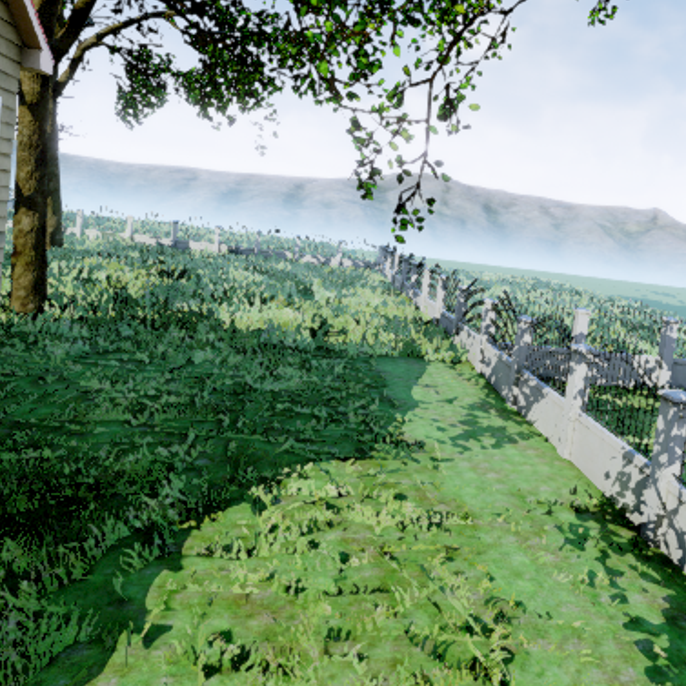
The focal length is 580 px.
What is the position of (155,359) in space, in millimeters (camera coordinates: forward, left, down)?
(15819, 4635, 266)

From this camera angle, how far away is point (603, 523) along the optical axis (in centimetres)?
955

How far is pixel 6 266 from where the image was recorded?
28.9 metres

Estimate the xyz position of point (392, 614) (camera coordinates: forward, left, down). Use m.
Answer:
(7.00, -0.62, 2.95)

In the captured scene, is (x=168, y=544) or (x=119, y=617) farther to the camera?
(x=168, y=544)

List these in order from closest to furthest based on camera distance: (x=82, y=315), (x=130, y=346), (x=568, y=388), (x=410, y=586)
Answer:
(x=410, y=586)
(x=568, y=388)
(x=130, y=346)
(x=82, y=315)

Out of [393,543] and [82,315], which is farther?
[82,315]

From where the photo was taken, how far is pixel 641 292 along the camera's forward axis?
64288 millimetres

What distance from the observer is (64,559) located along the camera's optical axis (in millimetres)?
7694

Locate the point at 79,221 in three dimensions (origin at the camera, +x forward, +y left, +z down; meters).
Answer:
(43.84, 18.63, -9.14)

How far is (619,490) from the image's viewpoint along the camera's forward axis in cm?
1023

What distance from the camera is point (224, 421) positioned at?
12.3m

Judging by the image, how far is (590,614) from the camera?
23.9 feet

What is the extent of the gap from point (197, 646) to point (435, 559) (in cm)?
306

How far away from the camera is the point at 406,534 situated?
8715mm

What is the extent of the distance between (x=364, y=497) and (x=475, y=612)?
269 centimetres

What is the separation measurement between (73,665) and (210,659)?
1.19 m

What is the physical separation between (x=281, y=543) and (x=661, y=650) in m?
4.71

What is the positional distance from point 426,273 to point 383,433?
52.9ft

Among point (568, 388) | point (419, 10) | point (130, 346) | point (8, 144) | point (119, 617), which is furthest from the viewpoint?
point (130, 346)

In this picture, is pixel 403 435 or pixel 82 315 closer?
pixel 403 435

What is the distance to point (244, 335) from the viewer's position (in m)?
18.2

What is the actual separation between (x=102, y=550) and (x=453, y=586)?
427 centimetres
